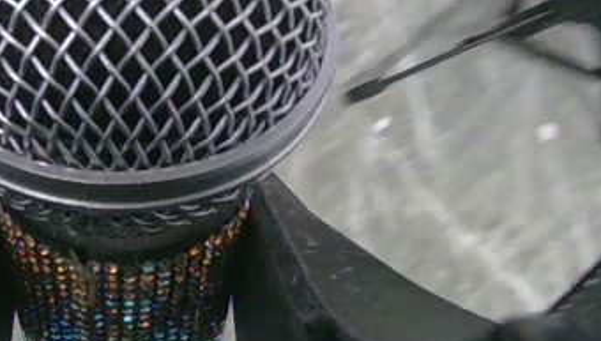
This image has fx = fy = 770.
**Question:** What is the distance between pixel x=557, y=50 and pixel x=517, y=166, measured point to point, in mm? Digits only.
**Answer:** 81

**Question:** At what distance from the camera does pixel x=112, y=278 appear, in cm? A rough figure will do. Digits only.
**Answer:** 10

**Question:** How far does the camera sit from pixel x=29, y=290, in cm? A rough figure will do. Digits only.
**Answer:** 11

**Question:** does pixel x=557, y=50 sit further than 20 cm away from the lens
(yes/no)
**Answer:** yes

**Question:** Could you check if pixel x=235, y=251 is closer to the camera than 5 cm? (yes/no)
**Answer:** no

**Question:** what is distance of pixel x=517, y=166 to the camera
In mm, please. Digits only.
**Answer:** 460

